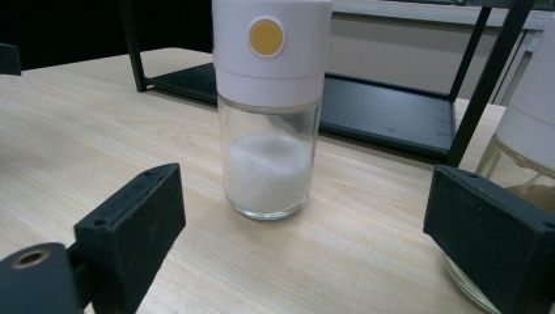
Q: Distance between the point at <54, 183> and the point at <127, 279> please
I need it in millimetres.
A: The distance is about 196 mm.
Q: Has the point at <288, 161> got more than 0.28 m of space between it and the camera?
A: no
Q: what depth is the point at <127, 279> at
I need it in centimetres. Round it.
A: 6 cm or so.
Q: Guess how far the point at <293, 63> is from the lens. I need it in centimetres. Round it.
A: Approximately 13 cm.
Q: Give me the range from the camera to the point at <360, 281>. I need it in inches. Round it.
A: Roughly 6 in from the viewpoint.
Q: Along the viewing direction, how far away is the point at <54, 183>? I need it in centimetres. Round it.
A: Its depth is about 21 cm.
